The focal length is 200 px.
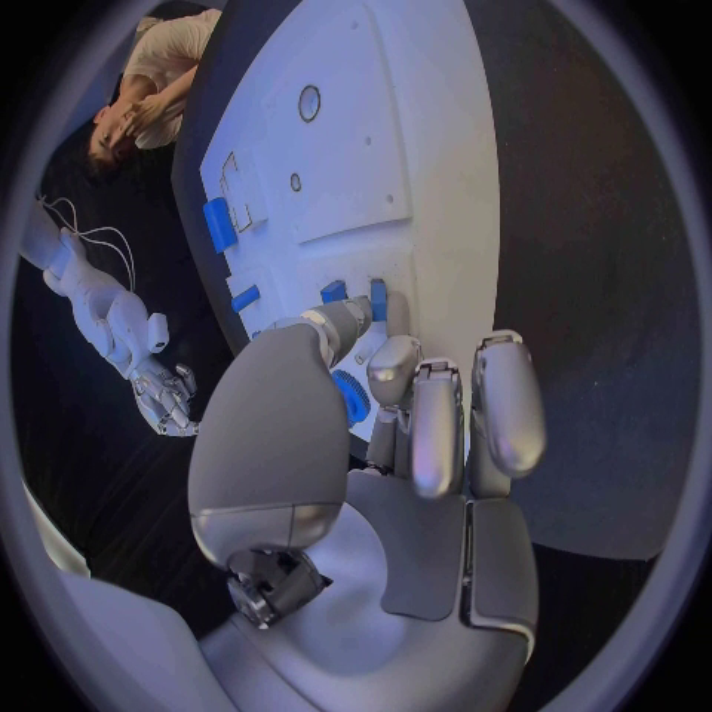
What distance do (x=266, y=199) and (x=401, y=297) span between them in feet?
0.523

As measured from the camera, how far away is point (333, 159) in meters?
0.109

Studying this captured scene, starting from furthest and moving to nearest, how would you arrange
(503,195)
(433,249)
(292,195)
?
1. (292,195)
2. (433,249)
3. (503,195)

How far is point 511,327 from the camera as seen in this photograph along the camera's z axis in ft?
0.345

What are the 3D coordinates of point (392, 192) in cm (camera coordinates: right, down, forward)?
(1.9, -7.7, 10.2)

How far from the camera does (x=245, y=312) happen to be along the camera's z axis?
294 millimetres

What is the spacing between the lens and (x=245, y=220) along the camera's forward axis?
17.2 centimetres

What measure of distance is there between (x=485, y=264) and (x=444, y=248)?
25mm

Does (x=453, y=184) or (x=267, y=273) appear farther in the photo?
(x=267, y=273)

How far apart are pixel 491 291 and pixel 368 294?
8.4 cm

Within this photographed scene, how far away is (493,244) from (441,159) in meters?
0.046

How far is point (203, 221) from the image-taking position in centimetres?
28.5

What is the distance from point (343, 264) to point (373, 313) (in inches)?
1.61

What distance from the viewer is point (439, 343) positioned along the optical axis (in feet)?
0.455

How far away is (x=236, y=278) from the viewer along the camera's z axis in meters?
0.264

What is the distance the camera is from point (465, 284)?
0.109m

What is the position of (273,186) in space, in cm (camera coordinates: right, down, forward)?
(-8.0, -12.9, 15.4)

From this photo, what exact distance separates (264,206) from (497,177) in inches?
7.89

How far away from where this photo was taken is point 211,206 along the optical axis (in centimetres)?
19.3

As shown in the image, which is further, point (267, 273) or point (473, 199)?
point (267, 273)

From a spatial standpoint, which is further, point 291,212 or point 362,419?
point 362,419

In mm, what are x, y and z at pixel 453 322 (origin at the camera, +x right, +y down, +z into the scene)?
(62, -19, 126)

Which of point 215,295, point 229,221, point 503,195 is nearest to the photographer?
point 503,195
